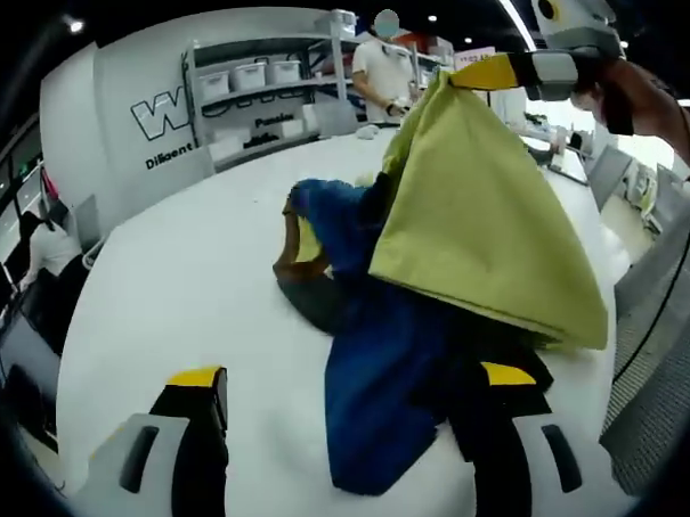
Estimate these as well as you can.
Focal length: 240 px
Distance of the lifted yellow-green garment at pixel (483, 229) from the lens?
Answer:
12.0cm
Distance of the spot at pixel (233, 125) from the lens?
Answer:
215.5cm
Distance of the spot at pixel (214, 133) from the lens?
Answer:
180.4cm
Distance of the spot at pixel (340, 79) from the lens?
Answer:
206.5cm
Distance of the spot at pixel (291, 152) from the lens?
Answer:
95.6cm
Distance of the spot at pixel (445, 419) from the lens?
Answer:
11.0cm
